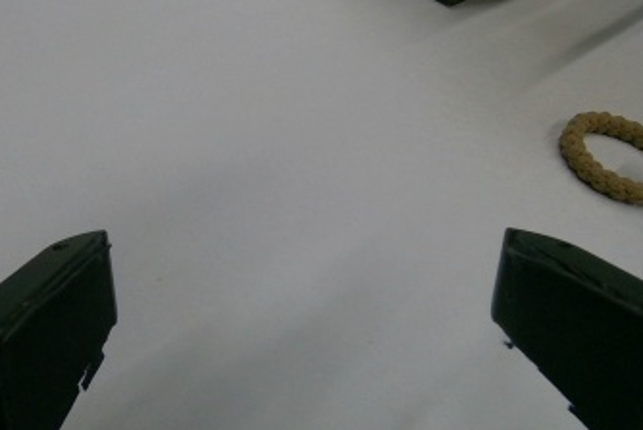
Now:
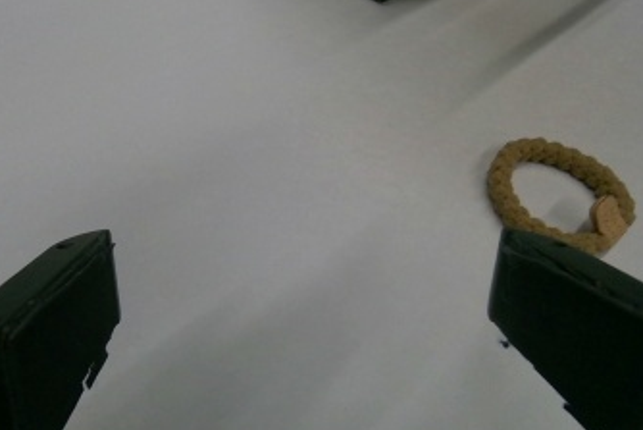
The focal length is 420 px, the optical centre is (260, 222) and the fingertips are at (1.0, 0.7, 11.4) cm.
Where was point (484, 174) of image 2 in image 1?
[557, 139]
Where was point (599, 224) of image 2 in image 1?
out of view
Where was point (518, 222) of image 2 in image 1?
[593, 173]
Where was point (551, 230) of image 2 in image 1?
[624, 179]
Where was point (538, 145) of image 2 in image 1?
[604, 118]
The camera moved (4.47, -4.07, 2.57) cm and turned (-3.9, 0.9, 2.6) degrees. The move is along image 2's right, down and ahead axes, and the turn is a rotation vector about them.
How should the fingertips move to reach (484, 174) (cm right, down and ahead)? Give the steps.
Match in image 1: (557, 139)
Lens distortion: small
With the camera's turn undone = (557, 139) rotated by (3.9, -0.9, -2.6) degrees = (547, 97)
Shift in y = 97 − 174 = -77 px
Pixels from centre = 97 − 222 = -125 px
Depth = (focal length × move down − pixels from centre × move ahead) ÷ shift = (420 × (-4.07) − (-125) × 2.57) ÷ (-77) = (-1709.4 − (-321.25)) ÷ (-77) = -1388.15 ÷ (-77) = 18.0 cm
Right of the camera = (x − centre x) × depth ÷ focal length = (484 − 260) × 18.0 ÷ 420 = 9.6 cm
Down from the camera = (y − centre y) × depth ÷ focal length = (174 − 222) × 18.0 ÷ 420 = -2.1 cm
Offset = (right, down, depth) − fingertips = (9.6, -2.1, 18.0) − (1.0, 0.7, 11.4) = (8.6, -2.8, 6.6) cm
Between the fingers? no
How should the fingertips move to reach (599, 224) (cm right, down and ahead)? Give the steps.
Match in image 1: out of view, so can't triangulate
Depth by eye ≈ 15.5 cm
Right of the camera ≈ 12.7 cm
Down from the camera ≈ 0.1 cm
Offset = (right, down, depth) − fingertips = (12.7, 0.1, 15.5) − (1.0, 0.7, 11.4) = (11.7, -0.6, 4.1) cm
Between the fingers? no
